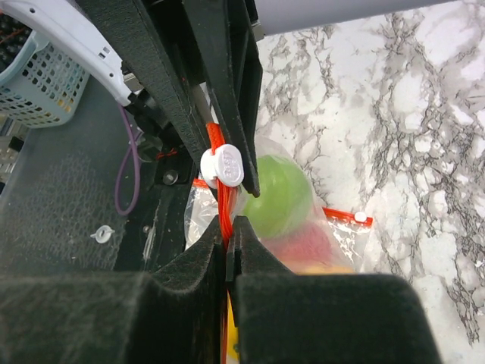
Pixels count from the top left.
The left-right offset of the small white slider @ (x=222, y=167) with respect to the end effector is 0.001 meters left.
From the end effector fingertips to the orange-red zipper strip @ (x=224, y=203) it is 0.035 meters.
